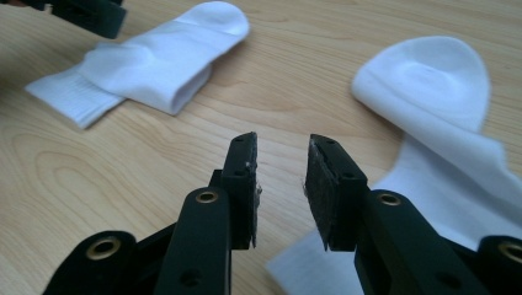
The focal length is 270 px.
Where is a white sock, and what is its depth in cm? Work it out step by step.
Pixel: (150, 70)
Edges: (57, 110), (245, 36)
Size in pixels = √((245 − 57)² + (110 − 36)²) = 202 px
True size ≈ 15.2 cm
Depth = focal length × true size ÷ size in pixels = 270 × 15.2 ÷ 202 = 20.3 cm
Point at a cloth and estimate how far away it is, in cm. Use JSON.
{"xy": [421, 82], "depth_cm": 19.2}
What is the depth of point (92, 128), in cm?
18.8
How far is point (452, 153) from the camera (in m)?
0.131
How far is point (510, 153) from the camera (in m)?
0.161
